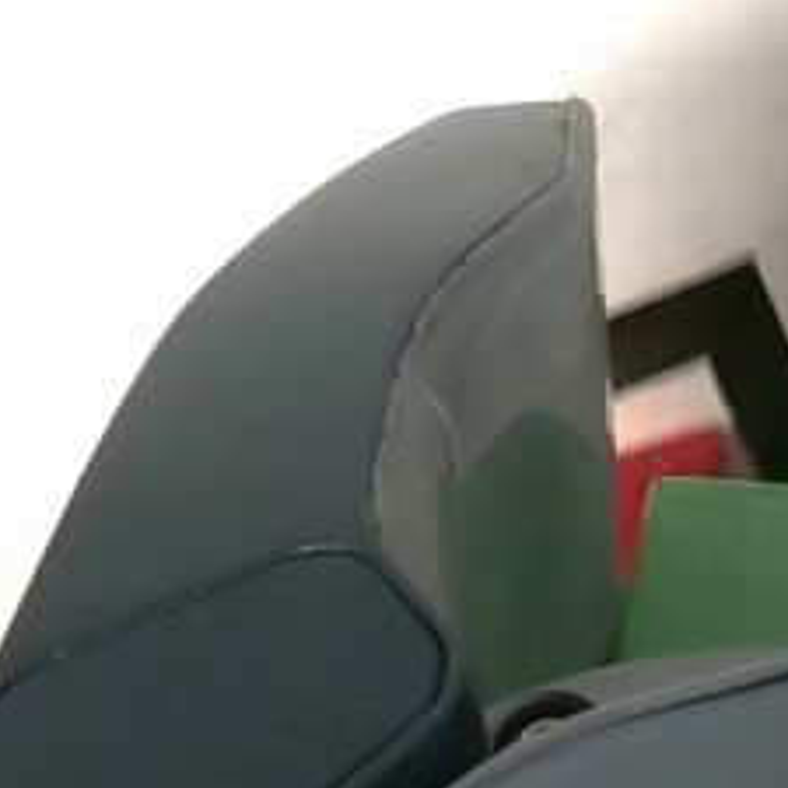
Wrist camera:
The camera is 266 millimetres above the tabletop.
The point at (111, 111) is 0 millimetres above the tabletop.
